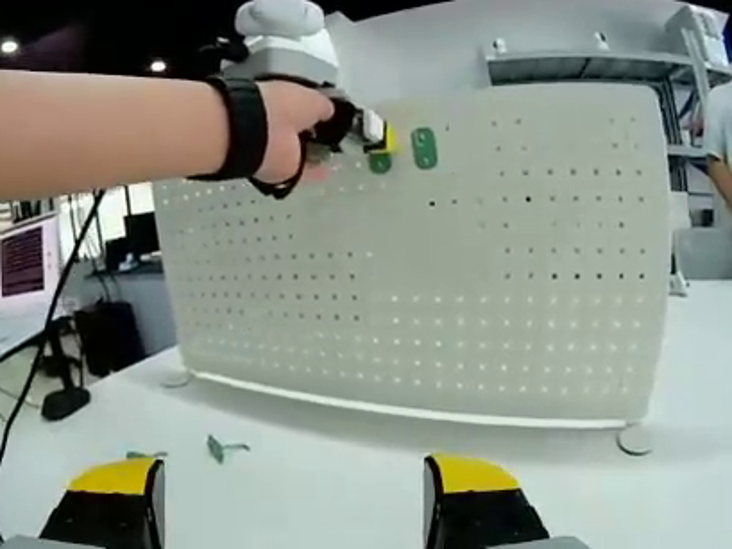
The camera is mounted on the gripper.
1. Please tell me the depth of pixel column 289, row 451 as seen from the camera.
Its depth is about 39.2 centimetres.
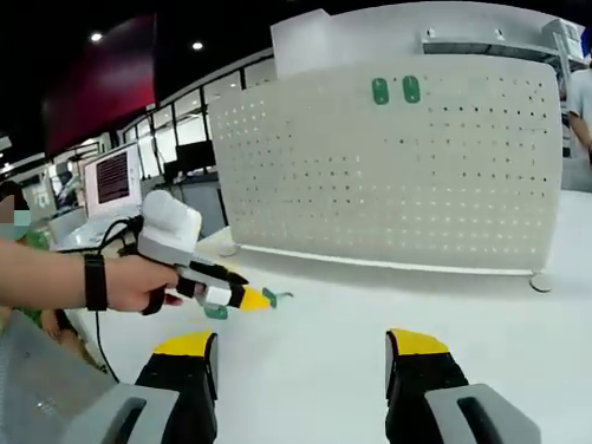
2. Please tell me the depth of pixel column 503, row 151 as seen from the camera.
Its depth is about 27.4 centimetres.
